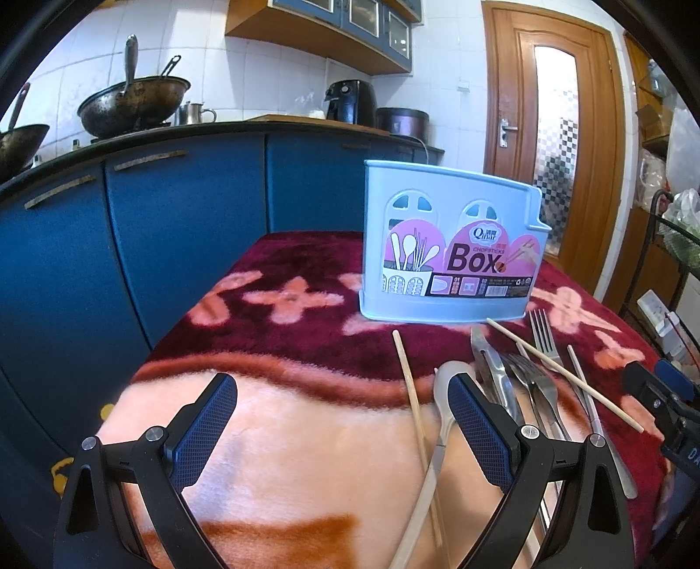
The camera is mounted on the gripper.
Of the two, the red flowered tablecloth at (285, 280) and the steel fork at (543, 337), the one nearest the camera is the steel fork.
Of the pale blue utensil box at (451, 245) and the pale spoon at (442, 420), the more distant from the viewpoint is the pale blue utensil box.
Between pixel (319, 293) and pixel (482, 157), the lens is nearest to pixel (319, 293).
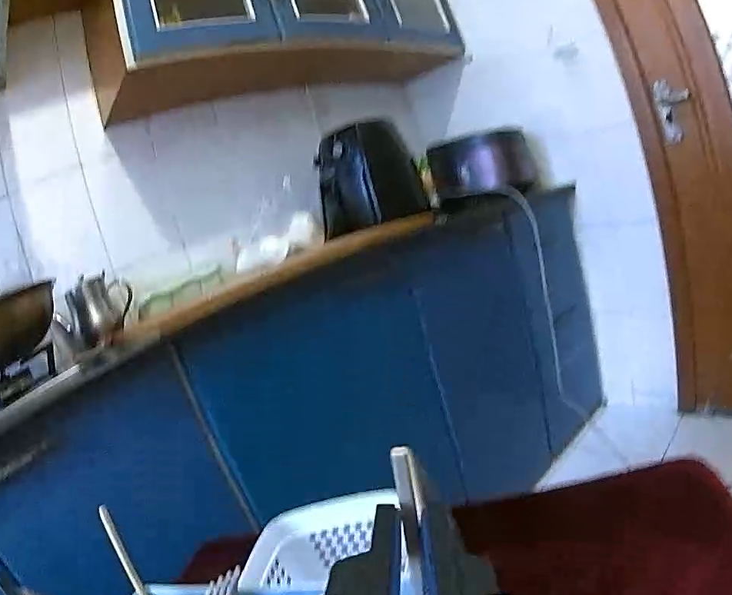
Of the two, pixel (101, 466) and pixel (377, 96), the one nearest the camera is pixel (101, 466).
Of pixel (125, 113) and pixel (71, 453), the more distant from the viewpoint is pixel (125, 113).
Between pixel (267, 213) and pixel (588, 430), the lens is nearest to pixel (267, 213).
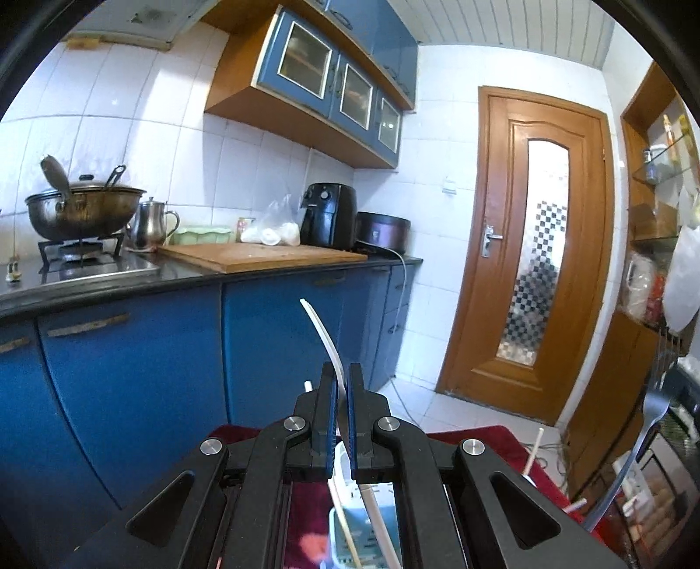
Of the two, pixel (527, 352) and the red cloth at (498, 442), the one nearest the camera is the red cloth at (498, 442).
Of pixel (407, 462) and pixel (316, 100), the more distant from the viewpoint is pixel (316, 100).
Between pixel (565, 251) and pixel (491, 347), the lens is nearest to pixel (565, 251).
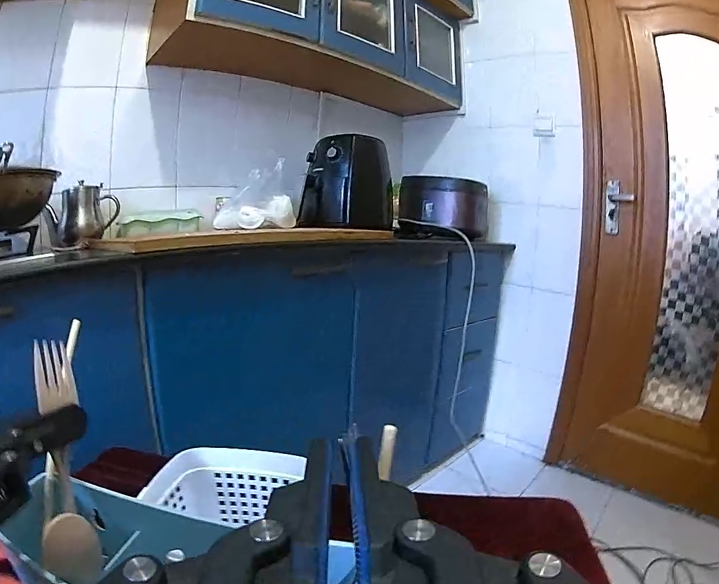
Of the two, the teal utensil caddy at (122, 536) and the wooden spoon at (72, 542), the one nearest the camera is the wooden spoon.
Of pixel (382, 499) and pixel (409, 403), the more distant from the viewpoint is pixel (409, 403).
Between pixel (341, 544) and pixel (226, 194), the lens is nearest to pixel (341, 544).
